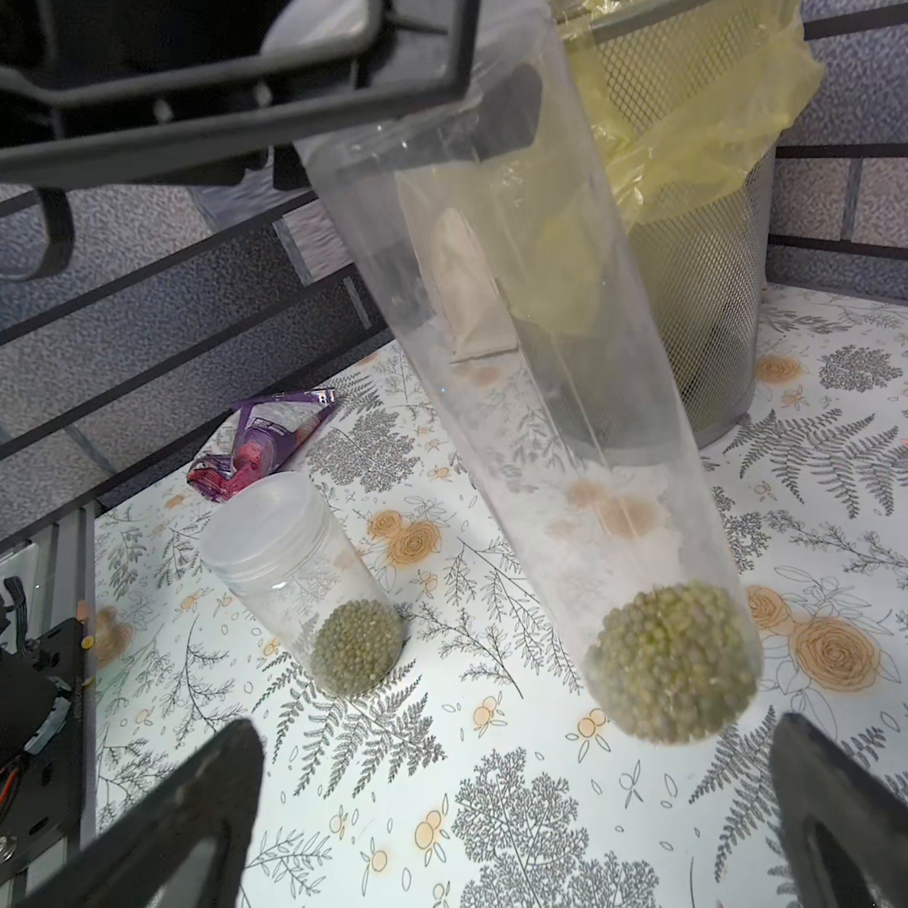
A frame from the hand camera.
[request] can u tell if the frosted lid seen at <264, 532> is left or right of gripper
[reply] Left
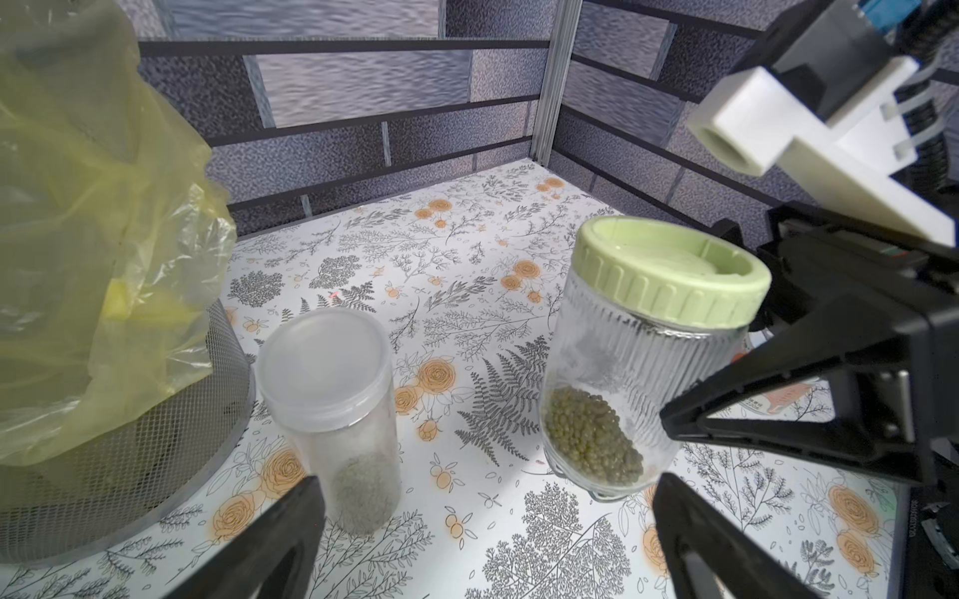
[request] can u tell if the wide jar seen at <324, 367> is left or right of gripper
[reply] Left
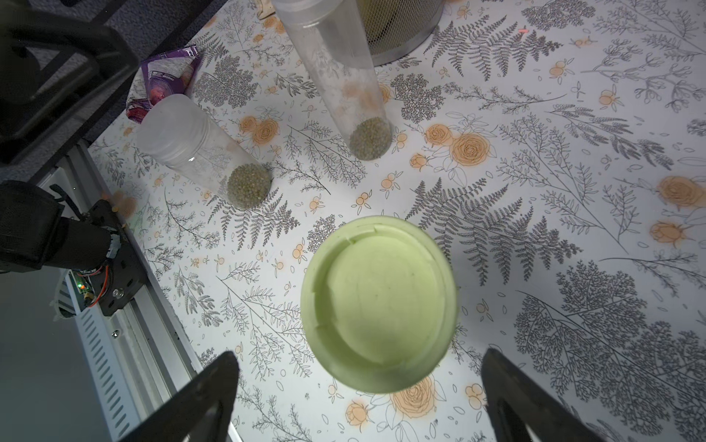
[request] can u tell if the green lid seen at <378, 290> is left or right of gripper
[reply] Right
